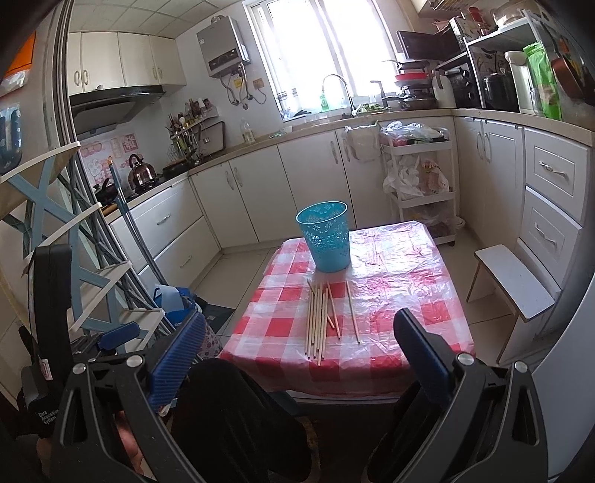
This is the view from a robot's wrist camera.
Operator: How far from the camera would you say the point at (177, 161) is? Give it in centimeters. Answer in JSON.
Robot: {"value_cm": 169.2}
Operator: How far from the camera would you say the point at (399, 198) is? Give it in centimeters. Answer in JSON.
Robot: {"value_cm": 108.8}
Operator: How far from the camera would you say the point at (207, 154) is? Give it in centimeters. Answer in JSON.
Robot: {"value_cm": 184.3}
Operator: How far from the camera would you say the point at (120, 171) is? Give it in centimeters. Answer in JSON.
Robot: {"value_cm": 141.3}
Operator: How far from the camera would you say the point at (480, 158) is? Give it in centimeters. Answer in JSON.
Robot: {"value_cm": 80.9}
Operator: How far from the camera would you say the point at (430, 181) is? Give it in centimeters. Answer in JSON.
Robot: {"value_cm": 112.8}
